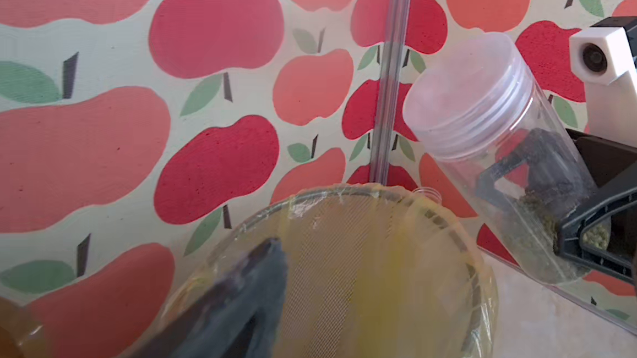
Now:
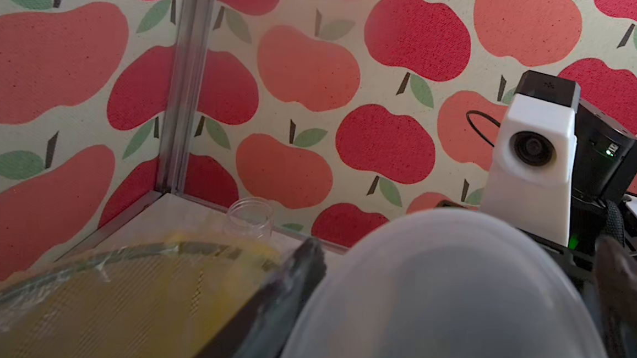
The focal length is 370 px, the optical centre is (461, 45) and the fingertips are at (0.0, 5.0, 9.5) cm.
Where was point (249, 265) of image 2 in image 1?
[418, 211]
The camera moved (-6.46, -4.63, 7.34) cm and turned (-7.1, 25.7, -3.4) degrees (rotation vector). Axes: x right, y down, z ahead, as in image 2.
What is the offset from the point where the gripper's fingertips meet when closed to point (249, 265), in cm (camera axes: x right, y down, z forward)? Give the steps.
Match in image 1: (418, 211)
Lens distortion: small
Corrected for the turn = (418, 211) rotated by (7.1, -25.7, 3.4) degrees = (224, 173)
Shift in y = 173 - 265 = -92 px
Pixels from centre = 173 - 45 = 128 px
Depth = (focal length · move down - pixels from centre · move ahead) / shift = (370 · (-4.63) - 128 · 7.34) / (-92) = (-1713.1 - 939.52) / (-92) = -2652.62 / (-92) = 28.8 cm
Right of the camera ≈ -16.5 cm
Down from the camera ≈ 16.1 cm
Offset = (right, down, depth) - fingertips = (-16.5, 16.1, 28.8) - (0.0, 5.0, 9.5) = (-16.5, 11.1, 19.3) cm
Between the fingers? no
